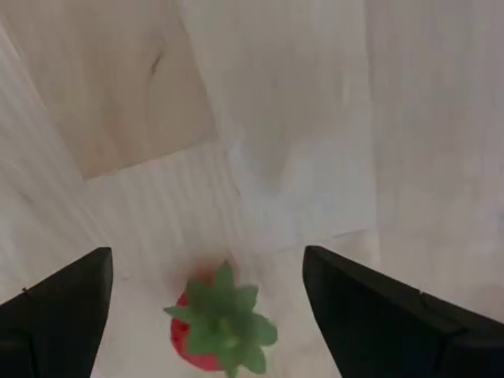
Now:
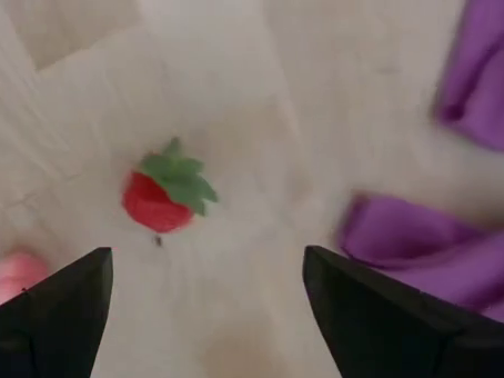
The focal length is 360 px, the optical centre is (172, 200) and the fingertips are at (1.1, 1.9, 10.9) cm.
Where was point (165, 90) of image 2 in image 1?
[237, 213]
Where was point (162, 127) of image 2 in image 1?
[220, 248]
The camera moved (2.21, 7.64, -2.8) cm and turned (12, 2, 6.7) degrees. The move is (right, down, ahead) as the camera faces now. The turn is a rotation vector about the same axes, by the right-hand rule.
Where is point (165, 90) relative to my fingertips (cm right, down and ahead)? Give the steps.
In image 1: (237, 213)
Lens distortion: small
Without the rotation = (237, 213) rotated by (-12, -2, -6.7) degrees = (231, 282)
Disparity in y = 282 − 90 = 192 px
Pixels from centre = 282 − 200 = 82 px
Depth = (focal length × move down − pixels from centre × move ahead) ÷ disparity = (360 × 7.64 − 82 × (-2.8)) ÷ 192 = (2750.4 − (-229.6)) ÷ 192 = 2980 ÷ 192 = 15.5 cm
Right of the camera = (x − centre x) × depth ÷ focal length = (165 − 172) × 15.5 ÷ 360 = -0.3 cm
Down from the camera = (y − centre y) × depth ÷ focal length = (90 − 200) × 15.5 ÷ 360 = -4.7 cm
From the fingertips = (right, down, depth) − fingertips = (-0.3, -4.7, 15.5) − (1.1, 1.9, 10.9) = (-1.4, -6.6, 4.6) cm
If I closed now, would that point be between the fingertips? no
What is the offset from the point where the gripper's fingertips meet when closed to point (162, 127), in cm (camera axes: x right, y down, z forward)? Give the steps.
In image 1: (220, 248)
Lens distortion: small
Without the rotation = (220, 248) rotated by (-12, -2, -6.7) degrees = (219, 322)
Disparity in y = 322 − 127 = 195 px
Pixels from centre = 322 − 200 = 122 px
Depth = (focal length × move down − pixels from centre × move ahead) ÷ disparity = (360 × 7.64 − 122 × (-2.8)) ÷ 195 = (2750.4 − (-341.6)) ÷ 195 = 3092 ÷ 195 = 15.9 cm
Right of the camera = (x − centre x) × depth ÷ focal length = (162 − 172) × 15.9 ÷ 360 = -0.4 cm
Down from the camera = (y − centre y) × depth ÷ focal length = (127 − 200) × 15.9 ÷ 360 = -3.2 cm
From the fingertips = (right, down, depth) − fingertips = (-0.4, -3.2, 15.9) − (1.1, 1.9, 10.9) = (-1.5, -5.1, 5.0) cm
If I closed now, would that point be between the fingertips? no
